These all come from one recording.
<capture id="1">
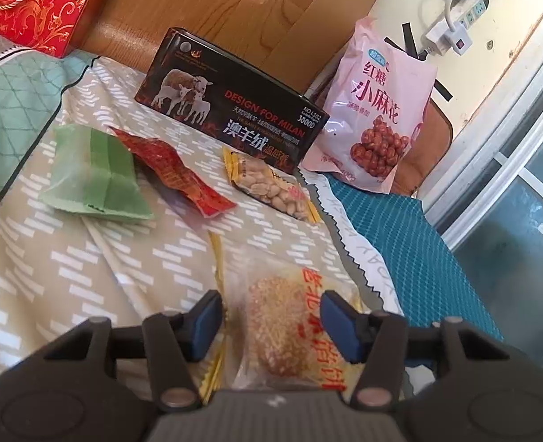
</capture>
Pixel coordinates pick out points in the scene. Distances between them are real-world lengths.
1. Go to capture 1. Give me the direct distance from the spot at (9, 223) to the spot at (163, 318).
9.3 cm
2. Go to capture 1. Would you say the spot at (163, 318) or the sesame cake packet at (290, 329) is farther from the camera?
The sesame cake packet at (290, 329)
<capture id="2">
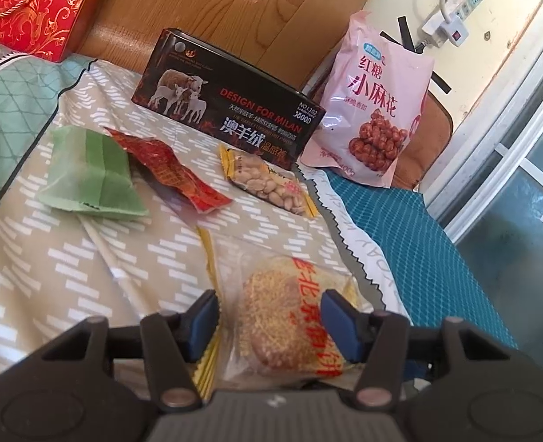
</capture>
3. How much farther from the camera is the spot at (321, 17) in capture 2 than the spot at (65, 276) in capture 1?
31.3 cm
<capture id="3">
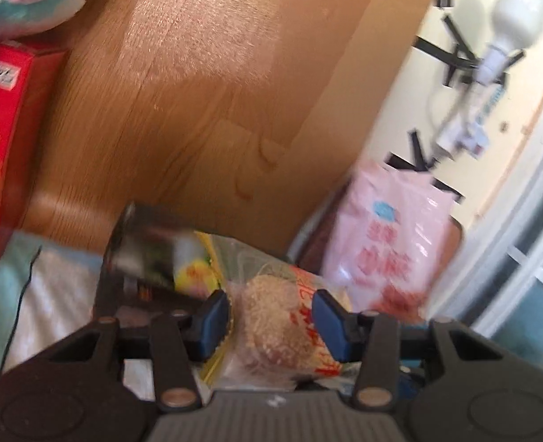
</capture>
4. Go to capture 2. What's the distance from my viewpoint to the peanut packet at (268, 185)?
28.1 cm
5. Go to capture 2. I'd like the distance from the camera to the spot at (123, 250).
15.4 cm
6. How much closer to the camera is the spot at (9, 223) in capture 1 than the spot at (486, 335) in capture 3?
41.9 cm
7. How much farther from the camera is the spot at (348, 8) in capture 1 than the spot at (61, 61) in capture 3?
18.2 cm
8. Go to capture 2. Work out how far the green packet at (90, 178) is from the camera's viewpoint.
15.1 cm
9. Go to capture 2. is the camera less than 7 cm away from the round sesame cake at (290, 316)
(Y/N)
N
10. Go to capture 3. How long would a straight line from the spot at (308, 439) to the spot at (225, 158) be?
33.9 cm
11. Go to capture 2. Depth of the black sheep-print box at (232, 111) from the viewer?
33.6 cm
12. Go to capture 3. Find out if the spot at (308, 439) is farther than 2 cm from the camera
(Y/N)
Y
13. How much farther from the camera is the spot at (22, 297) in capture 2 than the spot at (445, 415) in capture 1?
4.9 cm
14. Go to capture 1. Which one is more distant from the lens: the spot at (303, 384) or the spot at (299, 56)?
The spot at (299, 56)
